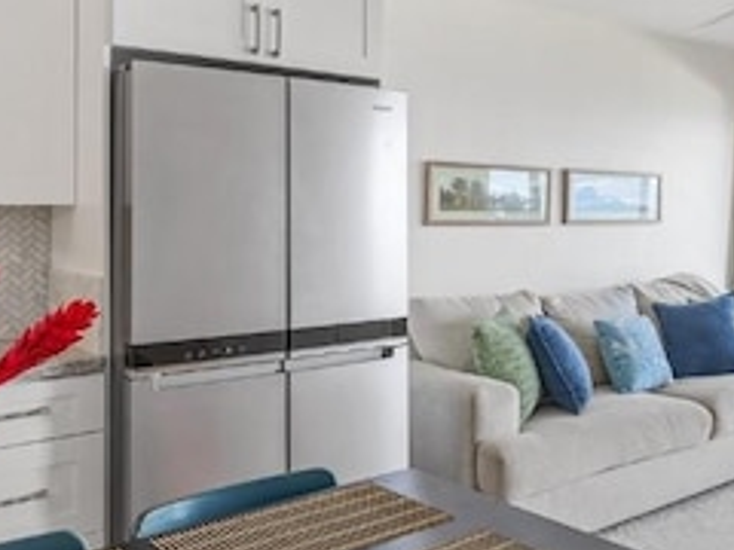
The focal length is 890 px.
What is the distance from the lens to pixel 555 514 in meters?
3.55

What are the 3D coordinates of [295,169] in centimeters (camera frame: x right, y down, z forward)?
(-22, -38, 329)

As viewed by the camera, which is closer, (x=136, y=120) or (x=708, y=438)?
(x=136, y=120)

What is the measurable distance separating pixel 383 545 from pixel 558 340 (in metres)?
2.45

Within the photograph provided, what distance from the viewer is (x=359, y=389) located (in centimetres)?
345

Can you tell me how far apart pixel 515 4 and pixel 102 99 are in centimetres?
246

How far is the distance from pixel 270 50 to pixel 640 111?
2.82m

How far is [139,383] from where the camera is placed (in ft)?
10.1

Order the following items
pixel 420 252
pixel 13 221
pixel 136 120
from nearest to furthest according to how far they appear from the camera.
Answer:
pixel 136 120 → pixel 13 221 → pixel 420 252

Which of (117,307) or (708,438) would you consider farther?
(708,438)

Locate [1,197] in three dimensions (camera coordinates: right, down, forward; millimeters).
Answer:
(-1115, -260, 3248)

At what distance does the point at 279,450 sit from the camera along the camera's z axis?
3.30 metres

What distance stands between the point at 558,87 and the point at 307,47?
2000 millimetres

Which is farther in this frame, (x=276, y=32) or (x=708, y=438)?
(x=708, y=438)

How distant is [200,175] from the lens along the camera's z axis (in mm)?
3127

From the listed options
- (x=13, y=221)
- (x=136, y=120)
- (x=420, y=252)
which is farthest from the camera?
(x=420, y=252)

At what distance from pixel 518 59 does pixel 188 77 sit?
224cm

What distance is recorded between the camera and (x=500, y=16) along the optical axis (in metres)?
4.69

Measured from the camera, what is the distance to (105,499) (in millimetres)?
3170

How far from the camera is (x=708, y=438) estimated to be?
3.97 m

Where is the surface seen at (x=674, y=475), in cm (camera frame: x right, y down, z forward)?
(139, 92, 388)

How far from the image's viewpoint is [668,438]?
380 cm

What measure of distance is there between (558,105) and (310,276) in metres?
2.25
